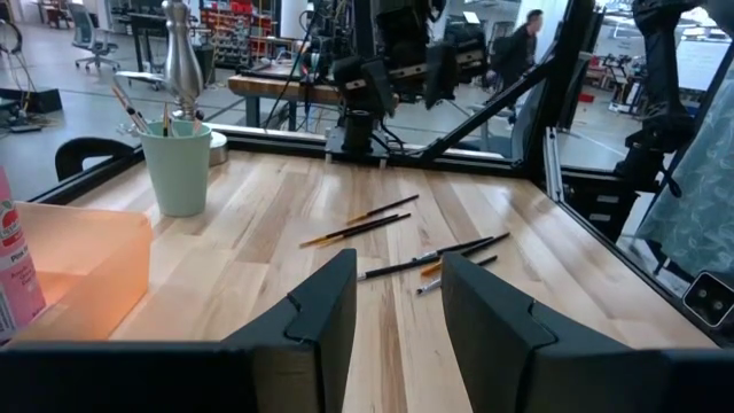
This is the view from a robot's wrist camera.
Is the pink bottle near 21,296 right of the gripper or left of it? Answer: Left
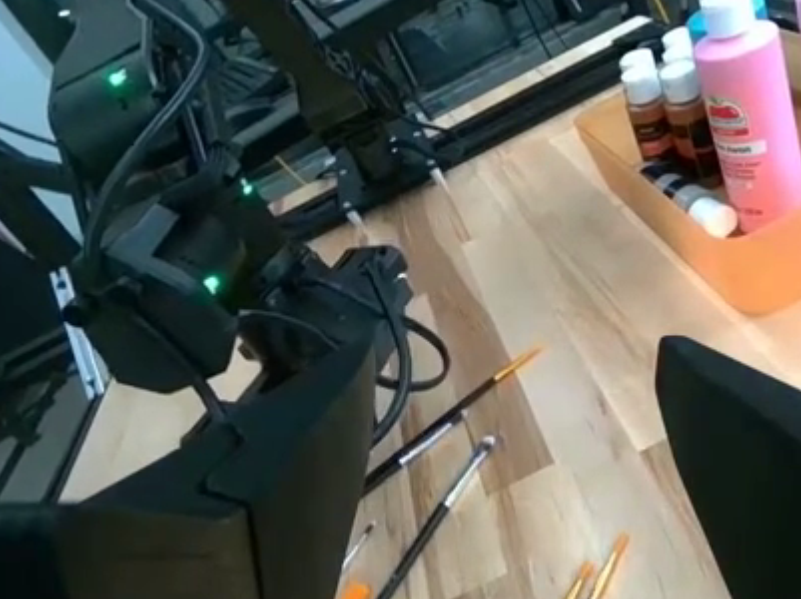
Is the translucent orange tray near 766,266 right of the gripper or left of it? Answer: Right
